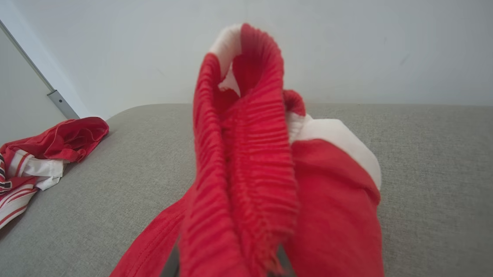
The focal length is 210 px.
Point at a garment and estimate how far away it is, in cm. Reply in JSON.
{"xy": [24, 170], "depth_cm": 30.6}
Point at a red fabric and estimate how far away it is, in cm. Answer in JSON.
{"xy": [67, 142], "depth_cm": 34.5}
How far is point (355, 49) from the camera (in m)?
0.36
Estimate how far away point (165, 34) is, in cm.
52.1
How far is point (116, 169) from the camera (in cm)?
29.8
